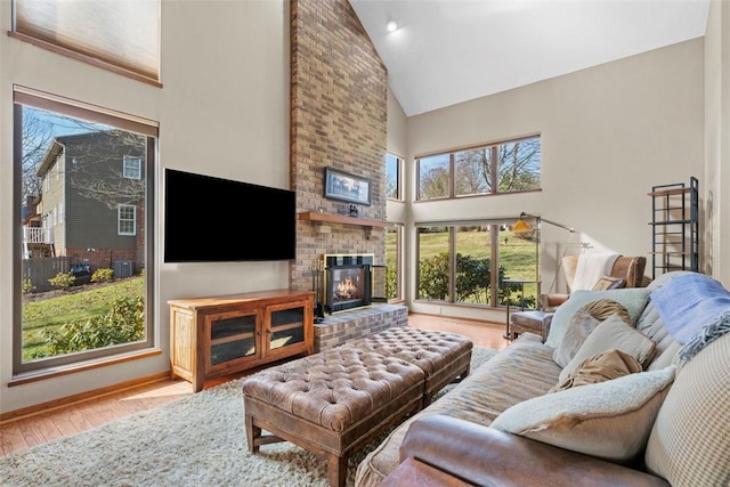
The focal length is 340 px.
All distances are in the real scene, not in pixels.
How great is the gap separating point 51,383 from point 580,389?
11.1ft

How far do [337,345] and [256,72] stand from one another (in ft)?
10.8

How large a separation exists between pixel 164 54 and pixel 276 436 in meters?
3.38

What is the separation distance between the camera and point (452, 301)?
6.11m

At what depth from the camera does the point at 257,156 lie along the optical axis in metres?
4.00

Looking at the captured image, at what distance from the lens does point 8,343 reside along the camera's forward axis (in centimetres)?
239

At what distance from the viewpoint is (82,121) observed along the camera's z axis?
279 cm

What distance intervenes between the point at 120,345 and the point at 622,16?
6.56 meters

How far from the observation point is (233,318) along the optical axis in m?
3.14

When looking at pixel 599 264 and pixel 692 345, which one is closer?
pixel 692 345

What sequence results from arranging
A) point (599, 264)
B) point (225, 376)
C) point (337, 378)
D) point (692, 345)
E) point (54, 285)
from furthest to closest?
point (599, 264) → point (225, 376) → point (54, 285) → point (337, 378) → point (692, 345)

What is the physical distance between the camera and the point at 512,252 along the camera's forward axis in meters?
5.54

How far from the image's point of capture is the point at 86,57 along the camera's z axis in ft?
8.93

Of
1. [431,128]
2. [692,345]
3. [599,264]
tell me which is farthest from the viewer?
[431,128]

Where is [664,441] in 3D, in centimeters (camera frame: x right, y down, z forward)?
(67, 44, 77)

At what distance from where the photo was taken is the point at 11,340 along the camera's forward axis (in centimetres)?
241

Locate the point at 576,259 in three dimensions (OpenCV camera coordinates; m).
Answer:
(2.82, 0.21, 4.59)

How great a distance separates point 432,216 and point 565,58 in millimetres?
3037

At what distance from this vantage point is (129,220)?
3.06m

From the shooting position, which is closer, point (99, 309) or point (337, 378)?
point (337, 378)

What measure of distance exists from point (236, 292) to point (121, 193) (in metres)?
1.45

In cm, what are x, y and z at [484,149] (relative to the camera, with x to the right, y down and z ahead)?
(204, -160, 588)

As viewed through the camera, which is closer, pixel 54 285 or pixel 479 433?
pixel 479 433
